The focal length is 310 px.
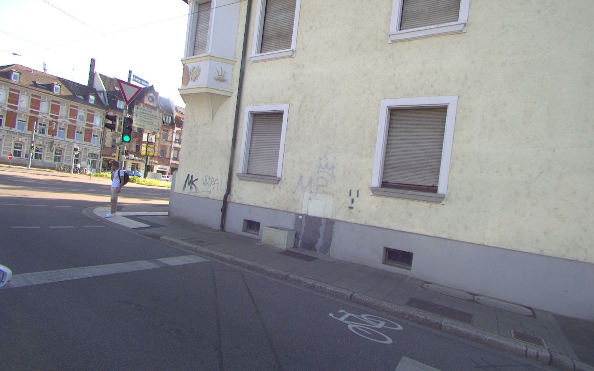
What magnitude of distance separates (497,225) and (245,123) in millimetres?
6656

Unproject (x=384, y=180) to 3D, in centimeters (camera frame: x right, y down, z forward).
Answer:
(193, -29, 687)

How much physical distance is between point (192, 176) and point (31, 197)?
6.95 m

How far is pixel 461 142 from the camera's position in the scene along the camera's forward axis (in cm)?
598

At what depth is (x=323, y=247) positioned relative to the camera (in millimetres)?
7296

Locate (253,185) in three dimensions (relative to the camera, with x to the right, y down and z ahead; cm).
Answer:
(-127, -24, 862)

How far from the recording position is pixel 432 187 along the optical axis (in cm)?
639

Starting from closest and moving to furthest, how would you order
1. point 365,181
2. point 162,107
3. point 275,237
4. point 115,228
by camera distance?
point 365,181 → point 275,237 → point 115,228 → point 162,107

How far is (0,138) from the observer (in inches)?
1698

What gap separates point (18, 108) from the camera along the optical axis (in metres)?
44.4

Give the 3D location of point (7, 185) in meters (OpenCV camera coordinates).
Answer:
(-13.52, -0.35, 14.21)

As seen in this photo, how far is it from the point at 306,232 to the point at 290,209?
76 centimetres

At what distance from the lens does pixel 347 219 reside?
7.12m

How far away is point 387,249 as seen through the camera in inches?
265

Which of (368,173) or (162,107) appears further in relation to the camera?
(162,107)

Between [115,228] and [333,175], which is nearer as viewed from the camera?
[333,175]

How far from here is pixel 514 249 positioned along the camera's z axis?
17.9ft

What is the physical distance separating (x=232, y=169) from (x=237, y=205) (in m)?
1.04

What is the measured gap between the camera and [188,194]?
10004 mm

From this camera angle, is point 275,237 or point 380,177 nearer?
point 380,177

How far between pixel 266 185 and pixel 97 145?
5781 cm

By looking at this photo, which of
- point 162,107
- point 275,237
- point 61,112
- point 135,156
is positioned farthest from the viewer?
point 162,107

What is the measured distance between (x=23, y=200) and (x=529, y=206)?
1457 cm
